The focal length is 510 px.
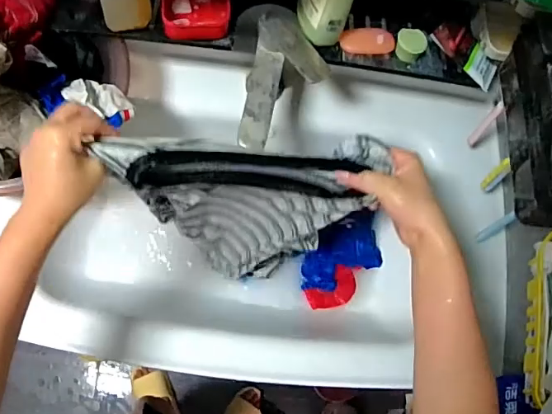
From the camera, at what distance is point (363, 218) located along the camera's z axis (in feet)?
2.691

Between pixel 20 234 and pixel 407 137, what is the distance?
0.609 meters

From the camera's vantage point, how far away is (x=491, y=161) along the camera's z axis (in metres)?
0.822

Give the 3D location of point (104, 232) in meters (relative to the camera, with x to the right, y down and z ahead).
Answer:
(-0.276, 0.047, 0.796)

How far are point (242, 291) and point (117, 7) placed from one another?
45.7cm

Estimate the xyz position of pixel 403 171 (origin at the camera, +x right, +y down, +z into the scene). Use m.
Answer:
(0.125, -0.031, 0.488)

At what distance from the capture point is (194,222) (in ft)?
2.199

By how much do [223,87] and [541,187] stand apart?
52.1cm

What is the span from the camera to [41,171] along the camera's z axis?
40.1cm

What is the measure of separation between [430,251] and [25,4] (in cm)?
56.5

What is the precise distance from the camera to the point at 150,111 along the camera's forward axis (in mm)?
786

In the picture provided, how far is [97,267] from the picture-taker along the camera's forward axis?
2.457 ft

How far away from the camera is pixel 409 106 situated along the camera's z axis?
81.9 centimetres

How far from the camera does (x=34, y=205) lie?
39.3cm

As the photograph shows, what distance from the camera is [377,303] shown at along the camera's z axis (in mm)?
805

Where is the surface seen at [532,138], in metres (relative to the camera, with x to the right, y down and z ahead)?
(0.283, -0.061, 0.502)
